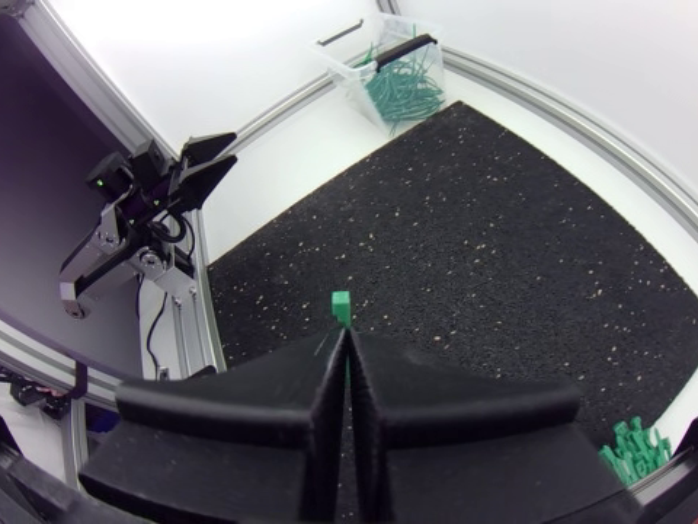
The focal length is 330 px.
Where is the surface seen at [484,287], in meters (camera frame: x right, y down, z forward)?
(0.163, 0.032, 0.374)

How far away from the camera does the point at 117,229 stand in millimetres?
401

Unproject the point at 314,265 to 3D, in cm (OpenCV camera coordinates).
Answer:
(-5.1, 0.6, 49.7)

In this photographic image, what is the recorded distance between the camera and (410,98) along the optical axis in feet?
1.843

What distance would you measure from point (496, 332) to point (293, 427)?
14.06 inches

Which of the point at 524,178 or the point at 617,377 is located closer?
the point at 617,377

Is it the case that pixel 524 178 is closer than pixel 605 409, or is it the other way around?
pixel 605 409

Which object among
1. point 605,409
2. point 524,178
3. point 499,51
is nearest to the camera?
point 605,409

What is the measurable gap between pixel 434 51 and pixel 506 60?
18.3 cm

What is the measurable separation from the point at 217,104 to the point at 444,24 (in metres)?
0.602

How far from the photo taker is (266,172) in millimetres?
706

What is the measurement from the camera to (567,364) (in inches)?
11.31

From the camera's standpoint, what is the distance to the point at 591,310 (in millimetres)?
301

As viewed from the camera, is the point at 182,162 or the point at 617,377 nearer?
the point at 617,377

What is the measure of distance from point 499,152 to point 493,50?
267 millimetres

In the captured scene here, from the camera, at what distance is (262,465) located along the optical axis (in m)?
0.033

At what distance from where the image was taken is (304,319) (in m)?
0.455

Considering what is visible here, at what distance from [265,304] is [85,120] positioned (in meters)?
2.343

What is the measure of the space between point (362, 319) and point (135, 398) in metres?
0.391

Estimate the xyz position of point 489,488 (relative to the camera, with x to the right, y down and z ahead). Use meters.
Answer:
(0.015, 0.025, 0.028)

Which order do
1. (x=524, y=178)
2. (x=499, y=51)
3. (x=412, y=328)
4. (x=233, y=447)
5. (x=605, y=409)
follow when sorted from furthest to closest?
(x=499, y=51) > (x=524, y=178) > (x=412, y=328) > (x=605, y=409) > (x=233, y=447)

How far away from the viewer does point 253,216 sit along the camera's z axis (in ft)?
2.106

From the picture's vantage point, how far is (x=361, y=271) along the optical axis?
18.02 inches
